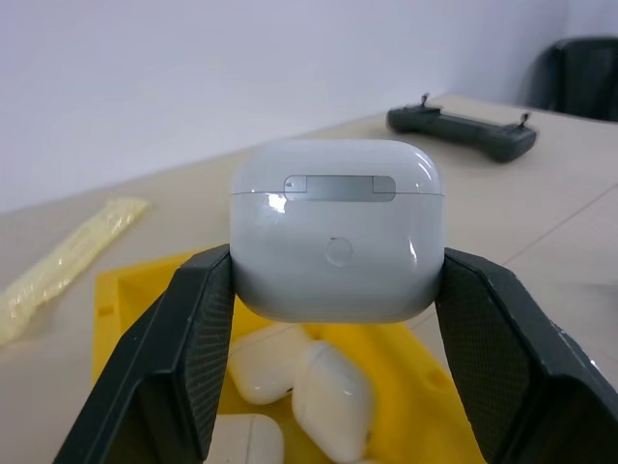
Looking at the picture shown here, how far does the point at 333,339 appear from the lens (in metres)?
0.218

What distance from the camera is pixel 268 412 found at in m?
0.207

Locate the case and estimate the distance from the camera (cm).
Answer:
(337, 230), 8.7 cm

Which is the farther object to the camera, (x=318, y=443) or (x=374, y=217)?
(x=318, y=443)

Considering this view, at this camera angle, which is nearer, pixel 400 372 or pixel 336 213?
pixel 336 213

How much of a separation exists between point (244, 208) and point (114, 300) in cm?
14.5

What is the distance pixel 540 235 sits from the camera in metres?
0.360

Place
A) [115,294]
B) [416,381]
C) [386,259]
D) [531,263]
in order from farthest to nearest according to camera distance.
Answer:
[531,263] > [115,294] > [416,381] > [386,259]

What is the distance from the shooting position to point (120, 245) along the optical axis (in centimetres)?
37.2

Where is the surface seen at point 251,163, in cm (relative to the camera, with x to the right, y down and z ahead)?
(-1.4, -1.7, 9.3)

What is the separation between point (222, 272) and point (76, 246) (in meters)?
0.340

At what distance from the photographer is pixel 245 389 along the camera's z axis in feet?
0.642

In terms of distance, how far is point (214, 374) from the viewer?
0.075 meters

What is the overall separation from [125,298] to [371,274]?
0.590ft

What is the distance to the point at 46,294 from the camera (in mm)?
309

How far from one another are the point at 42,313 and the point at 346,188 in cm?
30.9

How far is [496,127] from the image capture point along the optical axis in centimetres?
54.1

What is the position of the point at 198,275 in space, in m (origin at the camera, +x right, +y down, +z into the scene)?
(-0.022, 0.008, 0.078)
